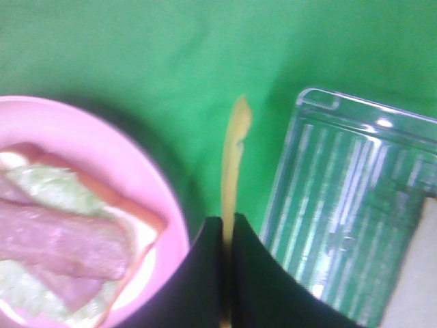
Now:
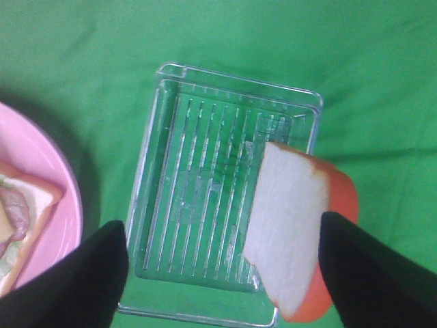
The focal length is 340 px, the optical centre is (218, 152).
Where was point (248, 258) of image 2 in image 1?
out of view
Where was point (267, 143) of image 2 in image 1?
[429, 200]
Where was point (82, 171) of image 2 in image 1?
[186, 202]
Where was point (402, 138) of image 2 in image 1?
out of view
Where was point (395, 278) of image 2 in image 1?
on the gripper
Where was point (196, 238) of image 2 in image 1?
hidden
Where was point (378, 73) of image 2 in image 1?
out of view
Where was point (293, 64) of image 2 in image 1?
out of view
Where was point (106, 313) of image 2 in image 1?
on the gripper
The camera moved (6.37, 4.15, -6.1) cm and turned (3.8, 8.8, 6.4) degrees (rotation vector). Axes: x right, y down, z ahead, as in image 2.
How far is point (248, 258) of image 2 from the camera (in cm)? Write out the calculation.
In image 1: out of view, so can't triangulate
Estimated depth ≈ 29.8 cm
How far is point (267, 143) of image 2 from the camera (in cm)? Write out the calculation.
In image 1: (429, 200)
Lens distortion: small
Without the rotation = (429, 200) rotated by (-3.8, -8.8, -6.4) degrees = (369, 199)
Disparity in x = 369 - 267 = 102 px
Pixels from centre = 369 - 218 = 151 px
Depth = (focal length · move right - pixels from centre · move ahead) / disparity = (340 · 6.37 - 151 · (-6.1)) / 102 = (2165.8 - (-921.1)) / 102 = 3086.9 / 102 = 30.3 cm
